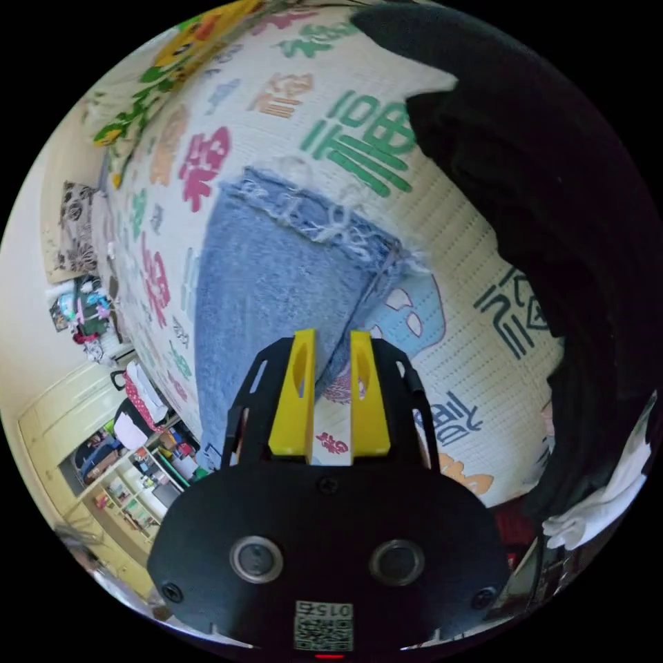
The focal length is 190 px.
Depth of pixel [252, 182] from the viewer?
132 mm.

Find the distance between pixel [327, 470] and the camera.
Depth: 48 mm.

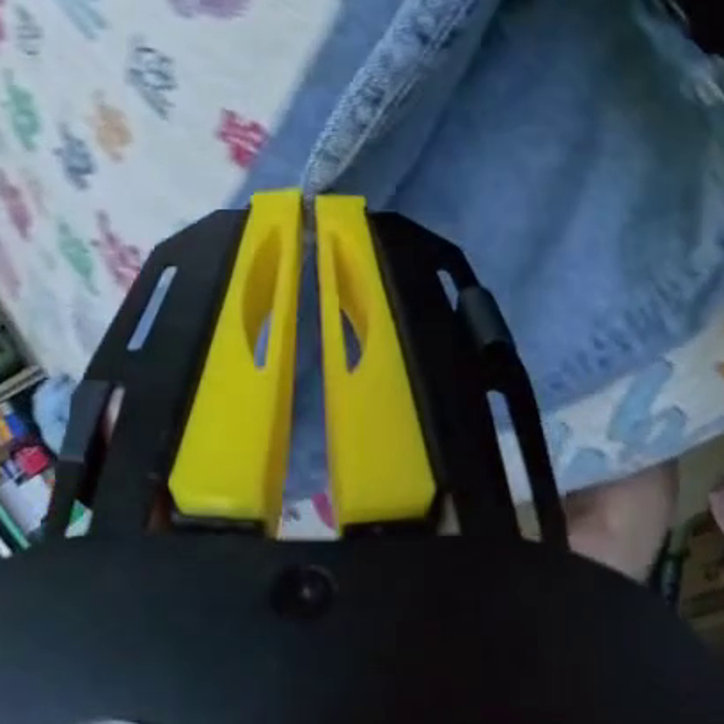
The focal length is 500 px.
Depth of pixel [259, 643] from the viewer?
50 mm.

Find the distance between pixel [2, 536] and the camera.
Depth: 1848 mm.

